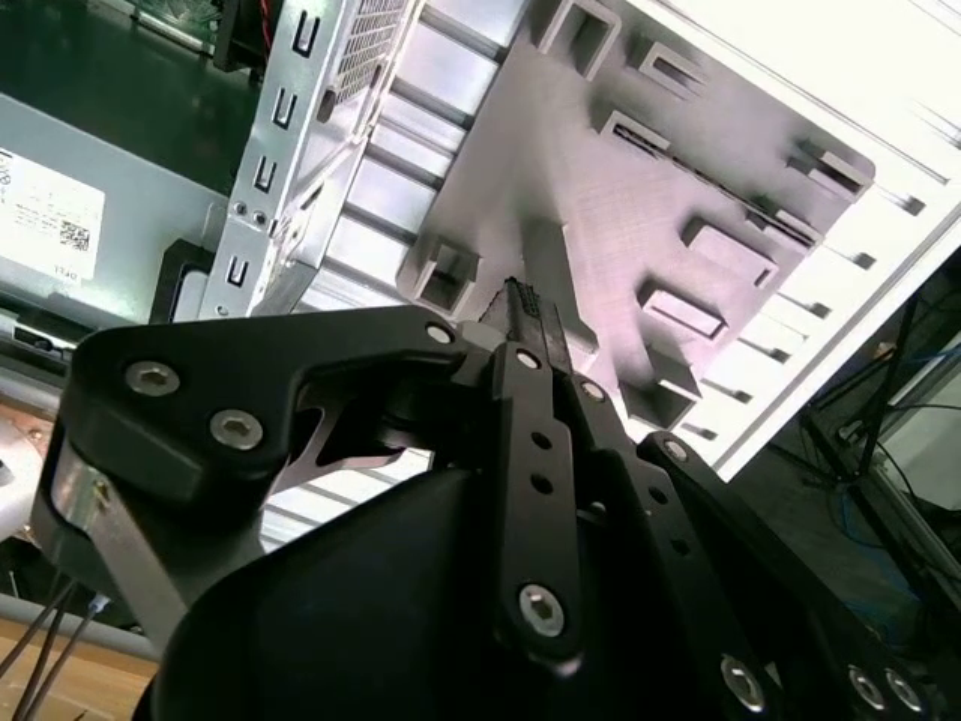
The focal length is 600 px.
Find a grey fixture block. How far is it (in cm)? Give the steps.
Location: (723, 248)
Opposite edges: (687, 228), (772, 278)
Size in the image = √((772 - 687)² + (278 - 228)²) = 99 px
Real size ≈ 6.2 cm
Depth = focal length · real size / size in the image = 600 · 6.2 / 99 = 37.6 cm
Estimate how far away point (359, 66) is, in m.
0.22
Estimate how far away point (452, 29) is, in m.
0.32
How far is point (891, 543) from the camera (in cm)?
99.7
